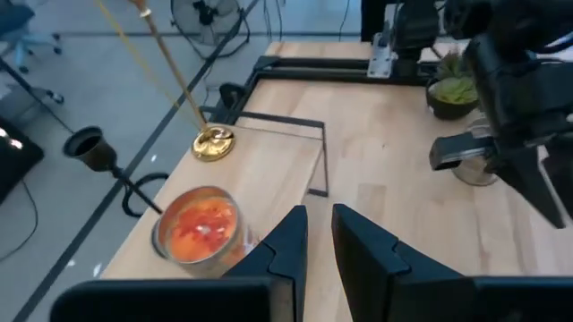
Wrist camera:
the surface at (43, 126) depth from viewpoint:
2.27 metres
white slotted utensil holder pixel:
White slotted utensil holder not visible
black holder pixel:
(89, 147)
